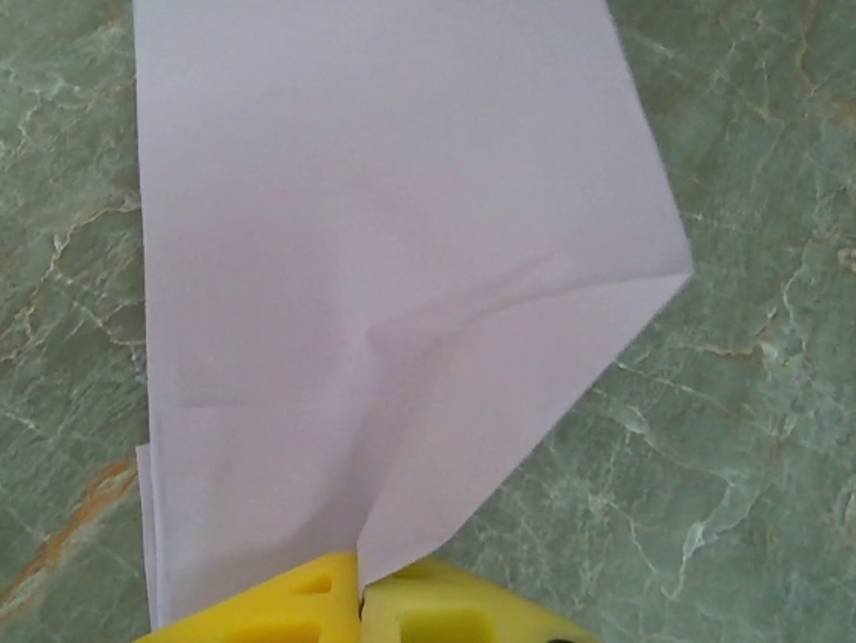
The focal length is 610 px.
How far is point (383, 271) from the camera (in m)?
0.119
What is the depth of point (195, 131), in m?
0.128
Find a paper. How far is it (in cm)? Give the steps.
Location: (411, 223)
Opposite edges: (147, 303), (668, 296)
Span in pixels = sqrt((668 - 147)**2 + (303 - 296)**2) = 521 px
Actual span ~ 10.4 cm
Distance = focal length * actual span / span in pixels = 610 * 10.4 / 521 = 12.2 cm
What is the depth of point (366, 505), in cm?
10.2
